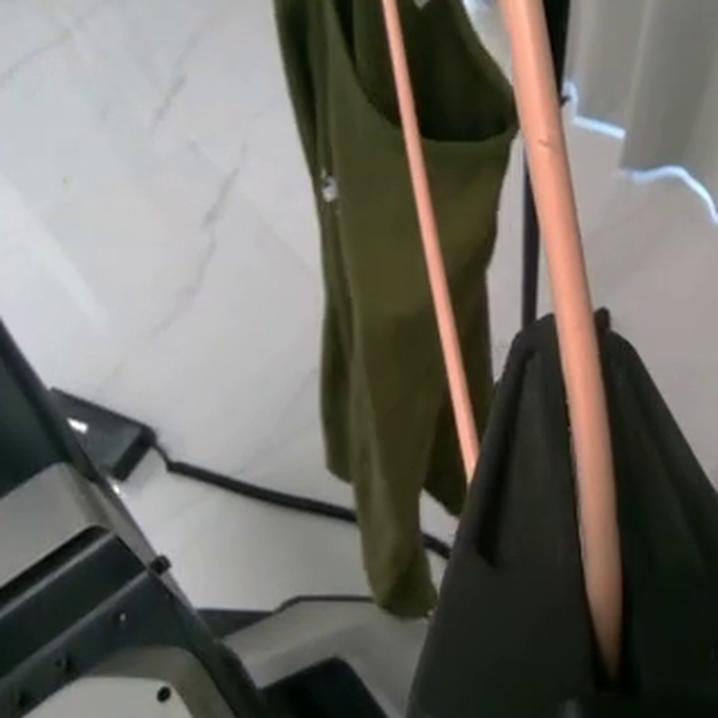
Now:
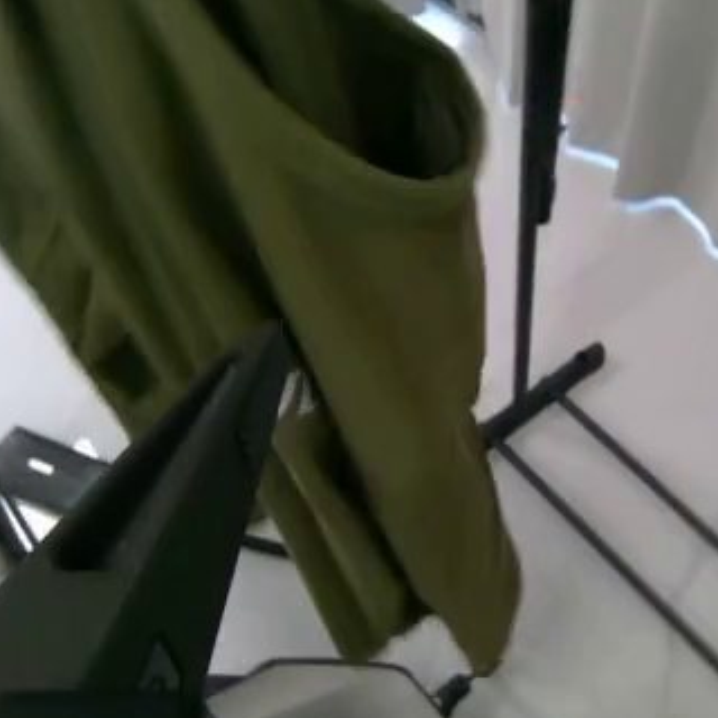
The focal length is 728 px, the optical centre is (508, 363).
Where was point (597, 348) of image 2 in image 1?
[603, 313]
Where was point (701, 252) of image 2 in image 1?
[706, 220]
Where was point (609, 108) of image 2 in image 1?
[615, 83]
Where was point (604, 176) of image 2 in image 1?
[611, 145]
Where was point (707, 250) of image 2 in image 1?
[712, 218]
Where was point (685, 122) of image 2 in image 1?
[691, 92]
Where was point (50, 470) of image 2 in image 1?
[85, 428]
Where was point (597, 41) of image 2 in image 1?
[605, 13]
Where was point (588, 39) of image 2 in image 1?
[596, 11]
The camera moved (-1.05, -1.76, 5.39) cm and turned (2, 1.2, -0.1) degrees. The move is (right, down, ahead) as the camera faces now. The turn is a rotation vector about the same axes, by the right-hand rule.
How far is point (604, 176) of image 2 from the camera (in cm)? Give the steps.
In image 1: (611, 145)
Lens distortion: small
Without the rotation = (611, 145) rotated by (-2, -1.2, 0.1) degrees = (595, 173)
Disparity in x = 595 - 604 = -9 px, too small to triangulate
Depth by eye ≈ 163.1 cm
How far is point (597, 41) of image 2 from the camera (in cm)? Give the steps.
In image 1: (605, 13)
Lens distortion: small
Without the rotation = (605, 13) rotated by (-2, -1.2, 0.1) degrees = (589, 45)
Disparity in x = 589 - 597 = -8 px, too small to triangulate
Depth by eye ≈ 148.2 cm
